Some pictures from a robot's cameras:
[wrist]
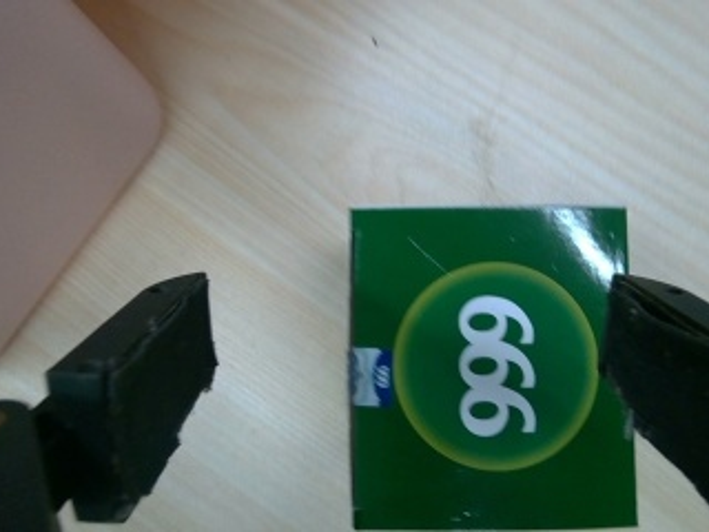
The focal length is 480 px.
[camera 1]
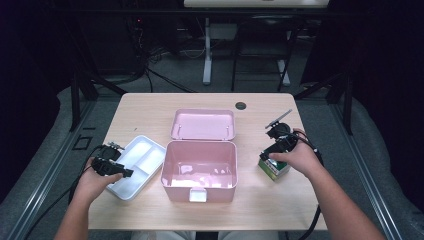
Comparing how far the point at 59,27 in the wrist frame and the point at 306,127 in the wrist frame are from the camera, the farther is the point at 306,127 in the wrist frame.
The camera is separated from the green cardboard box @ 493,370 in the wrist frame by 12 centimetres.
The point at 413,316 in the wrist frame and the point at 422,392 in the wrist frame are 2 centimetres apart.
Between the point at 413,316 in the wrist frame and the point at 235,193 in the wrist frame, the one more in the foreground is the point at 413,316 in the wrist frame.
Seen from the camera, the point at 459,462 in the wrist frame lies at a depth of 12 centimetres.
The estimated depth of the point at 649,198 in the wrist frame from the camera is 20 centimetres.
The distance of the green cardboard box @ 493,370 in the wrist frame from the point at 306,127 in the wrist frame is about 13 centimetres.
